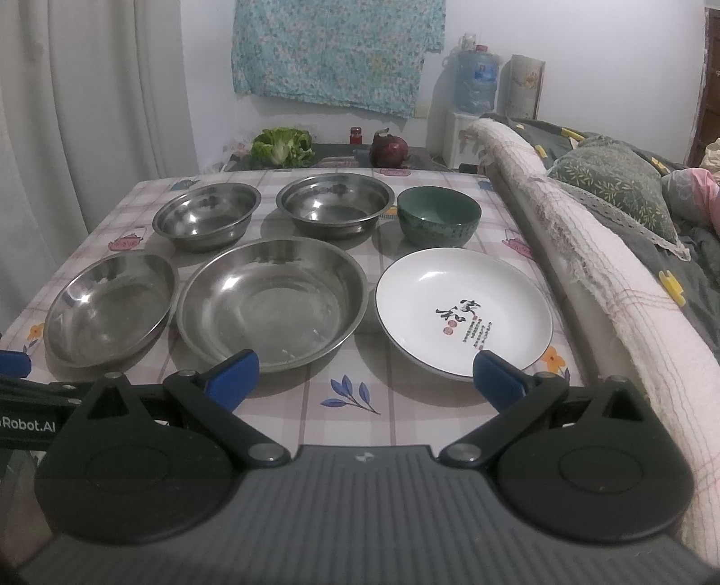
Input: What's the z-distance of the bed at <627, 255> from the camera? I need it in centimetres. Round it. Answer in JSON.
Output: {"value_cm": 37}
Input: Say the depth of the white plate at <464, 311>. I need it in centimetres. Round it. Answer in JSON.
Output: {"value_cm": 34}
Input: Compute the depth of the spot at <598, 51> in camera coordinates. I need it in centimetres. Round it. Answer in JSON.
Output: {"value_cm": 146}
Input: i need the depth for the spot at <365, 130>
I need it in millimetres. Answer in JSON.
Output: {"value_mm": 2086}
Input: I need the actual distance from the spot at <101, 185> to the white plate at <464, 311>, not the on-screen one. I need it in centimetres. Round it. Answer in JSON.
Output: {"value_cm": 166}
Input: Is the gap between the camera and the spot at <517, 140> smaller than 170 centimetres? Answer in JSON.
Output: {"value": true}
